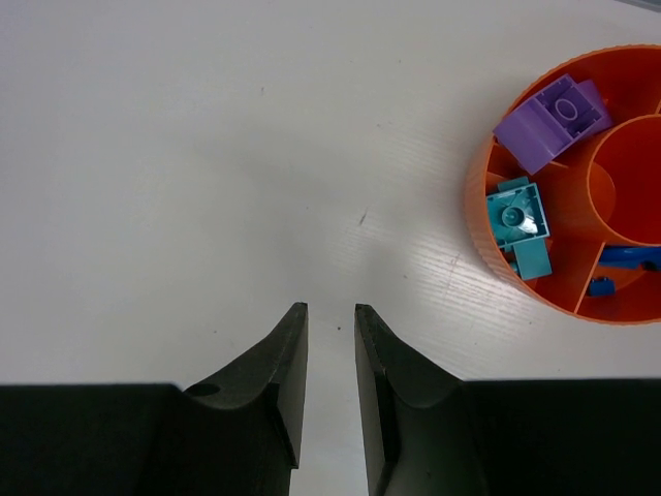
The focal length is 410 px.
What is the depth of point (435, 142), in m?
0.316
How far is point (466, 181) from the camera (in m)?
0.284
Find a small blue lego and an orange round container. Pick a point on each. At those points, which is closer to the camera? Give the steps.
Small blue lego: pixel (514, 209), depth ~ 24.2 cm
Orange round container: pixel (600, 190), depth ~ 27.5 cm
Depths: 24.2 < 27.5
Answer: small blue lego
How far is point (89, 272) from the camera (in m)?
0.360
